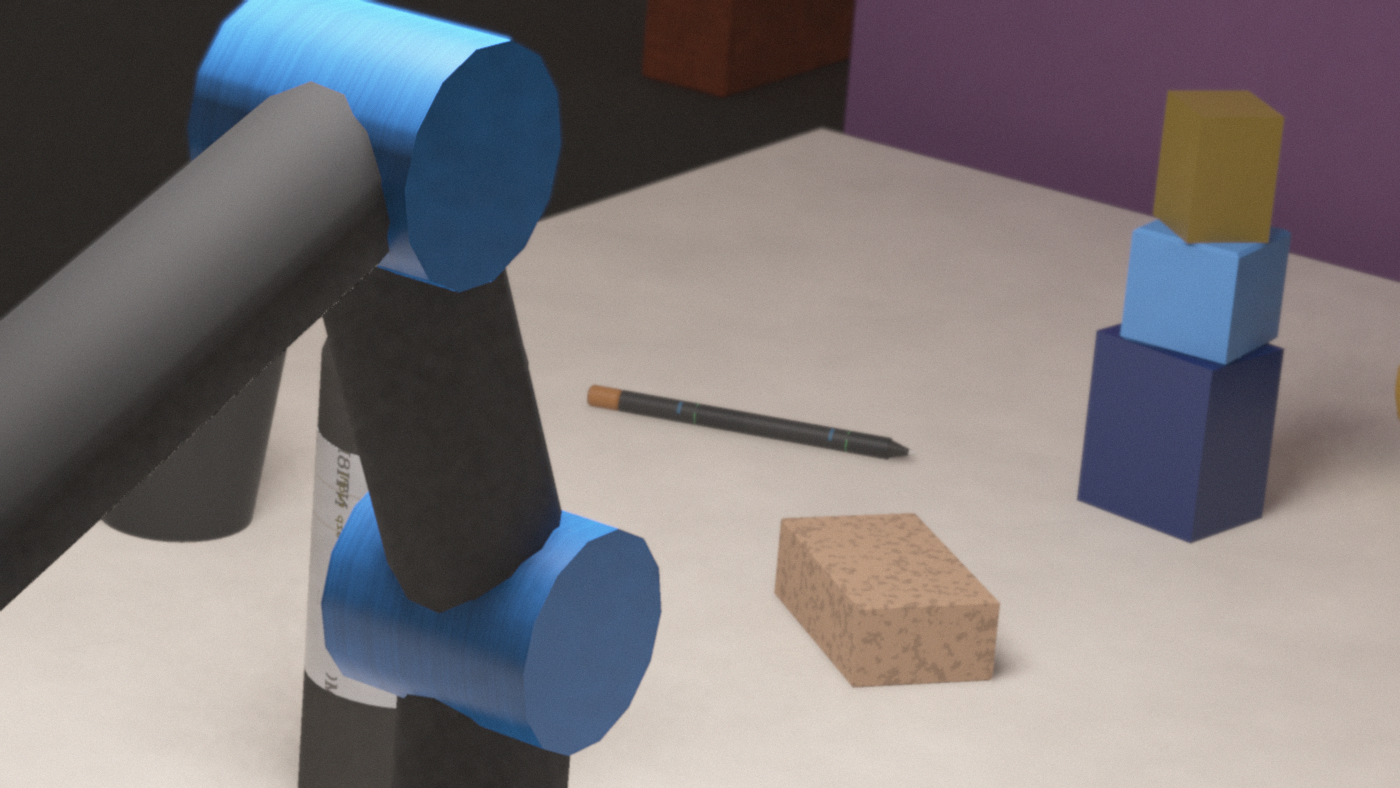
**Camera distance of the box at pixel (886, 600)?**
The distance from the camera to the box at pixel (886, 600) is 142 cm.

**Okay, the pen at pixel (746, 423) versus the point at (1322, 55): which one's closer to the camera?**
Of the point at (1322, 55) and the pen at pixel (746, 423), the one nearer the lens is the pen at pixel (746, 423).

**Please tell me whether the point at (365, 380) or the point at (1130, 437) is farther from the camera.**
Given the point at (365, 380) and the point at (1130, 437), the farther one from the lens is the point at (1130, 437).

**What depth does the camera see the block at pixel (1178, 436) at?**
In camera coordinates, the block at pixel (1178, 436) has a depth of 156 cm.

